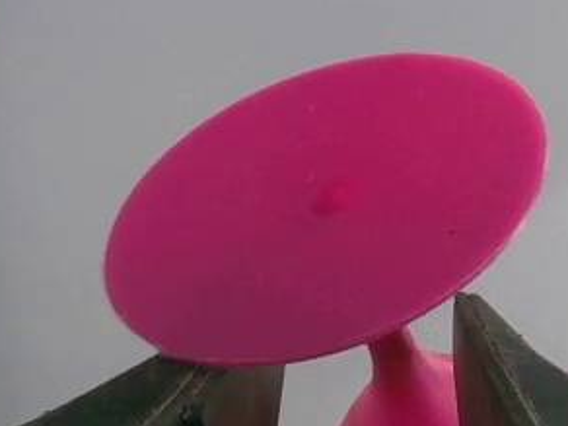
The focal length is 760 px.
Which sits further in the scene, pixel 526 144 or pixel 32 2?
pixel 32 2

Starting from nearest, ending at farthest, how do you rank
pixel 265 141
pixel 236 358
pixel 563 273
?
pixel 236 358, pixel 265 141, pixel 563 273

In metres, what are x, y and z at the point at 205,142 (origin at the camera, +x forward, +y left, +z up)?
(0.142, 0.014, 0.013)

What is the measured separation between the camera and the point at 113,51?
94.2cm

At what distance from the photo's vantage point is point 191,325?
0.109 m

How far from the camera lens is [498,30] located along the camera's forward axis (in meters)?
0.892

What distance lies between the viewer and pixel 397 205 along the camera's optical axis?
113 millimetres

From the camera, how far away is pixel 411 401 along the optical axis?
146 mm

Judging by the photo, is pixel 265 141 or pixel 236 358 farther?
pixel 265 141

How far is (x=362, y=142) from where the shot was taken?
126mm

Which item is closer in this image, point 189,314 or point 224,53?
point 189,314

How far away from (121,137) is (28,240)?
0.520 feet

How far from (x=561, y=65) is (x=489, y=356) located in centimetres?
86.0

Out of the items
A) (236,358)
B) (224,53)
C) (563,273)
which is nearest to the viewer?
(236,358)

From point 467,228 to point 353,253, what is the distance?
17 mm

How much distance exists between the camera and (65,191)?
0.924m

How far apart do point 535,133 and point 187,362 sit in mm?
61

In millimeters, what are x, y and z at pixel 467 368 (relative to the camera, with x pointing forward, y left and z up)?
(108, -27, -23)

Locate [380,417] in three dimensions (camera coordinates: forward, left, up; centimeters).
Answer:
(14.9, -1.9, -4.0)

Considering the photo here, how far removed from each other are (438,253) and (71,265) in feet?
2.781

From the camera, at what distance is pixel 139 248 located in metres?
0.126

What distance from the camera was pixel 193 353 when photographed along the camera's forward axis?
0.106 meters

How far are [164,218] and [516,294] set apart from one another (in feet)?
2.604
